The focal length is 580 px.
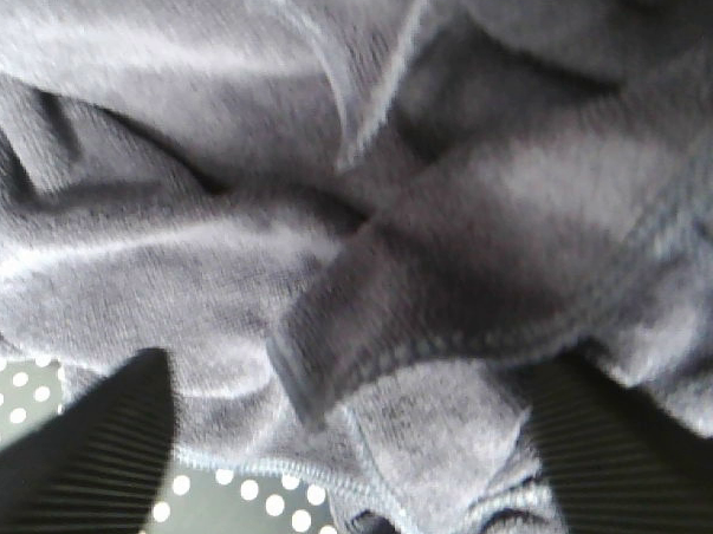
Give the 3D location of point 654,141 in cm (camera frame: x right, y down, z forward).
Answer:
(4.7, -2.0, 9.1)

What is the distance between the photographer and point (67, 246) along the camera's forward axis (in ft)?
0.503

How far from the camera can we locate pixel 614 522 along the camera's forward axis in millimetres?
89

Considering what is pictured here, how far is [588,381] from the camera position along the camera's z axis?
0.102m

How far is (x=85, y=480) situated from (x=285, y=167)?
0.285ft

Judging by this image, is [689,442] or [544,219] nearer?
[689,442]

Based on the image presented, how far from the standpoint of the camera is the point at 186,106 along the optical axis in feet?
0.451

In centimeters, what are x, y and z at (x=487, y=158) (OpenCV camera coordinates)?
(2.5, -2.1, 11.0)

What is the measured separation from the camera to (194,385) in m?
0.173

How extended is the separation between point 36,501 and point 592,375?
8.6cm

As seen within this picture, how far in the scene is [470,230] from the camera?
116 millimetres

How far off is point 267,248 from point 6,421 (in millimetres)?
127

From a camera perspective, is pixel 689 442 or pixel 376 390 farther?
pixel 376 390

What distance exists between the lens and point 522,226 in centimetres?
11.0

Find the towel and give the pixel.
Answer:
(365,215)

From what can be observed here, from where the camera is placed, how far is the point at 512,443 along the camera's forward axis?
0.138 metres

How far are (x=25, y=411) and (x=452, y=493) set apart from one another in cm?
15.7

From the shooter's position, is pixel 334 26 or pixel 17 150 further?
pixel 17 150
